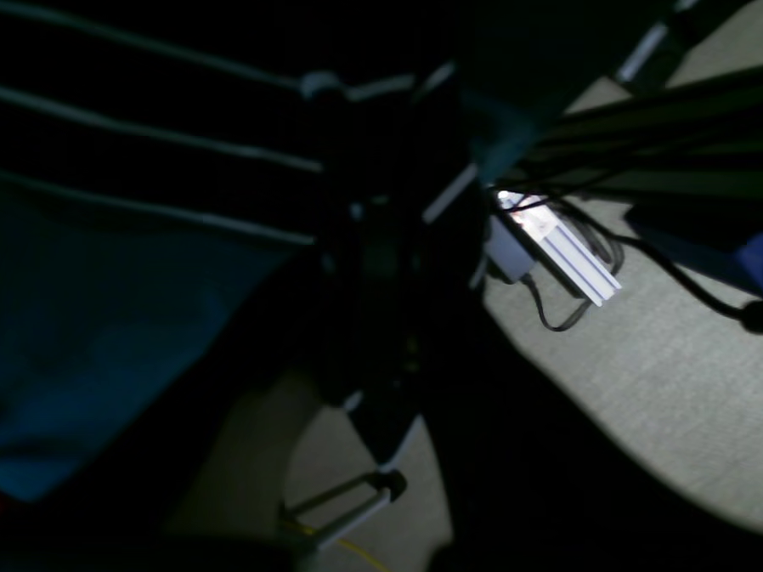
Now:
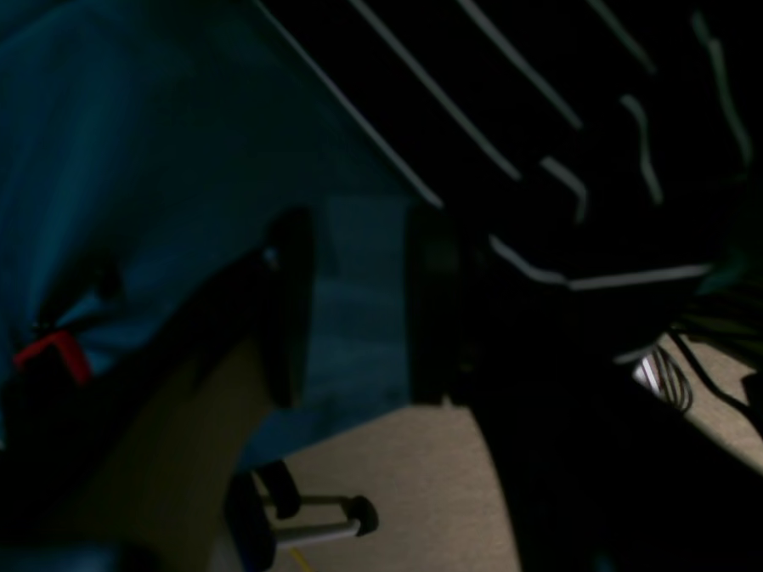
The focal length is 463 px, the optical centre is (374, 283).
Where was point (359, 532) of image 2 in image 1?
[392, 497]
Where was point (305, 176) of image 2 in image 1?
[96, 207]
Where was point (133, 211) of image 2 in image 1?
out of view
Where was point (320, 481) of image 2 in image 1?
[340, 470]
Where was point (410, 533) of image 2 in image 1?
[438, 476]
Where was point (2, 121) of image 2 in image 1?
out of view
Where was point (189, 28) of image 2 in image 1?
out of view
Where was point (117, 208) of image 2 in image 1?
out of view
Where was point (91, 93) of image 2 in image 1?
out of view
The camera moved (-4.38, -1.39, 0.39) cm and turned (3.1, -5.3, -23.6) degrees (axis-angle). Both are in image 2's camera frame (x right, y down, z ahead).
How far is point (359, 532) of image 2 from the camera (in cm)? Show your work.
Same point in image 1: (392, 497)
Lens distortion: small
Corrected for the turn = (392, 497) rotated by (-3.1, 5.3, 23.6) degrees = (340, 525)
Disparity in x = 340 - 359 = -19 px
Pixels from centre = 340 - 374 = -34 px
Depth = (focal length * move right - pixels from centre * move ahead) / disparity = (463 * (-4.38) - (-34) * 0.39) / (-19) = (-2027.94 - (-13.26)) / (-19) = -2014.68 / (-19) = 106.0 cm
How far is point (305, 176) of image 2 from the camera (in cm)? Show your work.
Same point in image 1: (96, 207)
Lens distortion: small
Corrected for the turn = (96, 207) rotated by (-3.1, 5.3, 23.6) degrees = (198, 144)
Disparity in x = 198 - 305 = -107 px
Pixels from centre = 198 - 374 = -176 px
Depth = (focal length * move right - pixels from centre * move ahead) / disparity = (463 * (-4.38) - (-176) * 0.39) / (-107) = (-2027.94 - (-68.64)) / (-107) = -1959.3 / (-107) = 18.3 cm
